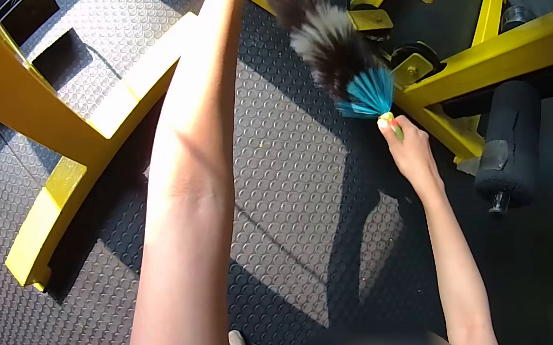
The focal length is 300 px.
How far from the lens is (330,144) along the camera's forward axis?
589 millimetres

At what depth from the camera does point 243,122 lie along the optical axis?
56.5 cm

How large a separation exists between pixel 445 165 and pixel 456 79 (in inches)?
11.30

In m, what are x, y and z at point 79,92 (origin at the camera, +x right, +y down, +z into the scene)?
(-0.415, -0.148, 0.508)

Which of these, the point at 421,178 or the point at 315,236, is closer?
the point at 421,178

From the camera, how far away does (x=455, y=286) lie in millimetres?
298

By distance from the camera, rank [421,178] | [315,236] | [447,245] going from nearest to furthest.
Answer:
1. [447,245]
2. [421,178]
3. [315,236]

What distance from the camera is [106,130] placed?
0.445 meters

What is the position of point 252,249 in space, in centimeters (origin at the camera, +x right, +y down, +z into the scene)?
(-4.4, 13.8, 53.2)

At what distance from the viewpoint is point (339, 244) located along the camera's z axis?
56.3 cm

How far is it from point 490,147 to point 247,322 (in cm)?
50.1

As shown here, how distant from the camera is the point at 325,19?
428 mm

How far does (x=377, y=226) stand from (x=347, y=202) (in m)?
0.084

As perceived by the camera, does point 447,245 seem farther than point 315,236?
No

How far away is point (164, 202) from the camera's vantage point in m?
0.189

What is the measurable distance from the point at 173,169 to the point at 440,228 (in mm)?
305

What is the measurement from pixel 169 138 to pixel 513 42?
0.484 metres

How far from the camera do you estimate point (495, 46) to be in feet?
1.182

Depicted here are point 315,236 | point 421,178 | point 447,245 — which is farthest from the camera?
point 315,236

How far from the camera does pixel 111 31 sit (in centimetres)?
53.9

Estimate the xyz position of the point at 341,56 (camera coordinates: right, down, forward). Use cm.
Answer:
(9.6, -17.4, 42.1)

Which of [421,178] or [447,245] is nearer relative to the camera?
[447,245]

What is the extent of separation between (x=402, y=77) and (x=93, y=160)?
1.993 ft
